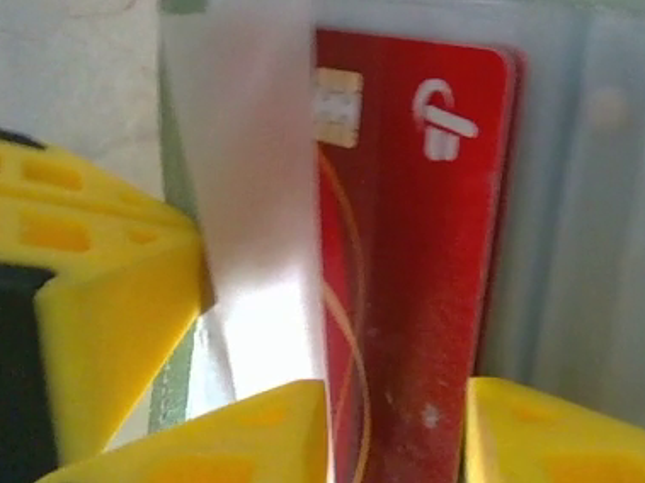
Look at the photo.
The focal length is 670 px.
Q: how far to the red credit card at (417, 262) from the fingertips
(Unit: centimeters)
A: 2.1
